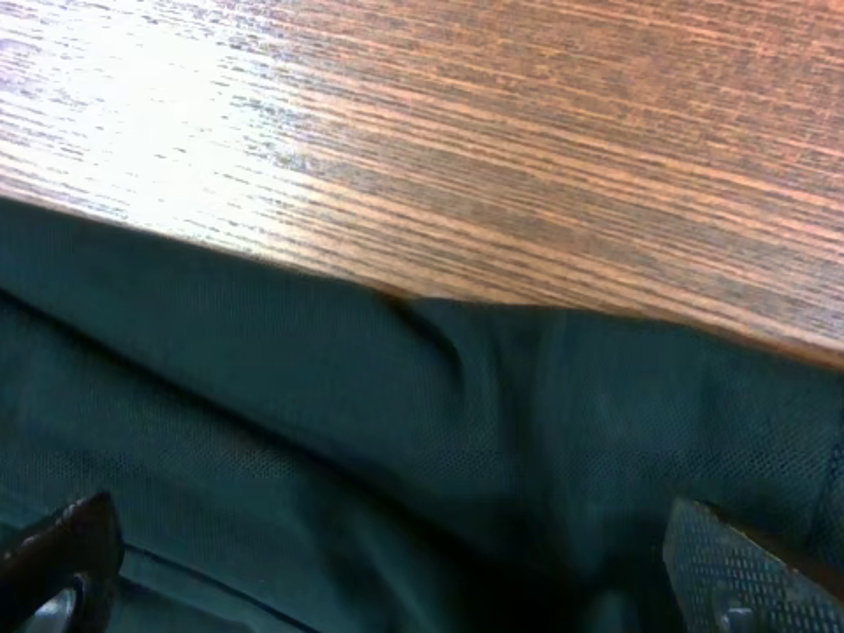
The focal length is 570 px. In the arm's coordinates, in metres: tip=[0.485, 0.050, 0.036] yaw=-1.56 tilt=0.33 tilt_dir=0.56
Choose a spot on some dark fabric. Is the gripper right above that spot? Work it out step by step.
Dark fabric: pixel (385, 465)
Where the gripper would land: (437, 437)
Gap right in the picture ≈ -0.013 m
Gap up in the picture ≈ -0.009 m
Picture right, in the arm's axes = (cos(yaw), sin(yaw)) = (cos(-1.56), sin(-1.56)) = (0.011, -1.000)
Picture up, in the arm's axes = (-sin(yaw), cos(yaw)) = (1.000, 0.011)
Move = gap right · picture right + gap up · picture up = -0.013 · (0.011, -1.000) + (-0.009) · (1.000, 0.011) = (-0.009, 0.013) m
Goal = tip + move = (0.485, 0.050) + (-0.009, 0.013) = (0.476, 0.063) m
Length of the move = √((-0.009)² + 0.013²) = 0.016 m
Lined up (within 0.02 m)? 0.016 < 0.02, so yes
